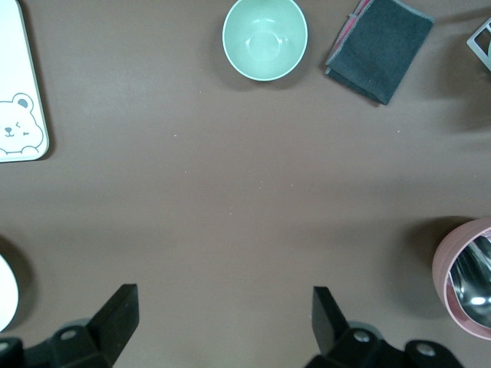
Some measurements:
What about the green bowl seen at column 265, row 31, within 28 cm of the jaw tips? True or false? false
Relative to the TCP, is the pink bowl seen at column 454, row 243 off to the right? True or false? true
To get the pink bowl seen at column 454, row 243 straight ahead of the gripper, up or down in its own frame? down
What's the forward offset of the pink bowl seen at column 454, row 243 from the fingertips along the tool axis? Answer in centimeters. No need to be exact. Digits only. 28
